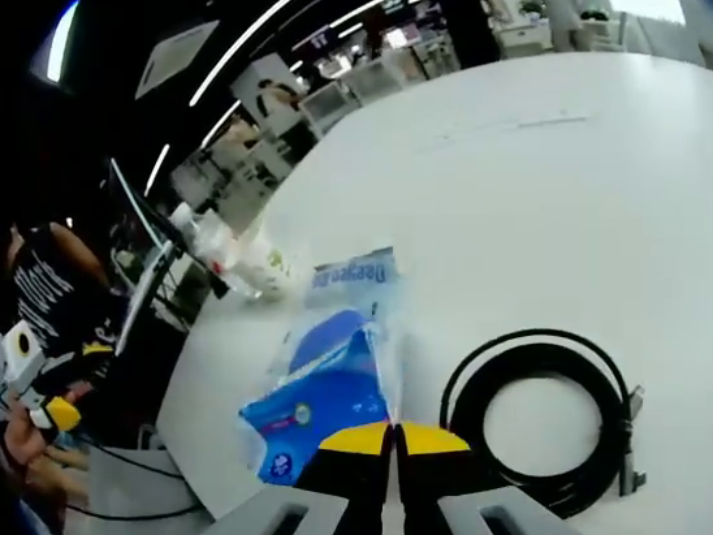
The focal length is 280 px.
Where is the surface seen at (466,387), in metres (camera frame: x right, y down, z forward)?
(0.066, 0.073, 0.147)

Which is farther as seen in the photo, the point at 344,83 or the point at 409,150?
the point at 344,83

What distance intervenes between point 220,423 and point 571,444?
0.353m

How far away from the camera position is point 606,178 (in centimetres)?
17.5

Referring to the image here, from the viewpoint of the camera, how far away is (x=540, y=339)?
0.143 metres

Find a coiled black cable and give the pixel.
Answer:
(541, 413)

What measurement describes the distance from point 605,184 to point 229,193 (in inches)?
204.22

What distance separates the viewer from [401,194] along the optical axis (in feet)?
1.157

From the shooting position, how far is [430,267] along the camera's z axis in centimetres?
24.0

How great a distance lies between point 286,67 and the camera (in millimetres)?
3614

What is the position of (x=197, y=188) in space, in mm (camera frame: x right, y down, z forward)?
(-3018, -1530, 4413)

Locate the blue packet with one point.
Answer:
(328,388)

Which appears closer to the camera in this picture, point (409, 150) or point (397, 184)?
point (397, 184)

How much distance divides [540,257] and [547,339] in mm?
70

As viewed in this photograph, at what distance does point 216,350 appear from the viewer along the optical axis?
1.257 ft

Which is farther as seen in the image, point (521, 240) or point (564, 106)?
point (564, 106)

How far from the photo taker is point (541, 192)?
21.7 centimetres

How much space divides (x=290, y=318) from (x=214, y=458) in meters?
0.206

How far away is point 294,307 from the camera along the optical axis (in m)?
0.323
